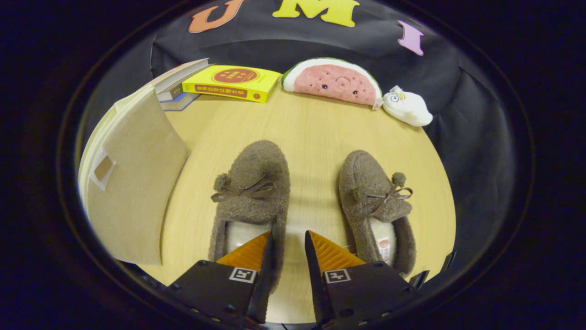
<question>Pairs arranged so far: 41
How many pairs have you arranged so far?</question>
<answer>I have arranged 41 pairs so far.</answer>
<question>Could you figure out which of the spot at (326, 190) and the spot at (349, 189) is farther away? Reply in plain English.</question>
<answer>That would be the spot at (326, 190).</answer>
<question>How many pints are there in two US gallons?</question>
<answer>There are 16 pints in two US gallons.</answer>
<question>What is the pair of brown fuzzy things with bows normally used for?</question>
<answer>They are normally worn on the feet to keep them warm and covered.</answer>
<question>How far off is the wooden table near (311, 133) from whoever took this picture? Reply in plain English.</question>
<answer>The camera is 28.8 cm from the wooden table near (311, 133).</answer>
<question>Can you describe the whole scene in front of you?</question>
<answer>A pair of brown fuzzy slip-on shoes with bows sits on a light wooden surface, just ahead of my gripper's two fingers. Behind them are a yellow book, a watermelon-slice plush and a small white item, with a tan upright object on the left. Colorful letters are fixed to a dark backdrop at the back.</answer>
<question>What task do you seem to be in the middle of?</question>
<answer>I seem to be handling or arranging a pair of shoes on the table.</answer>
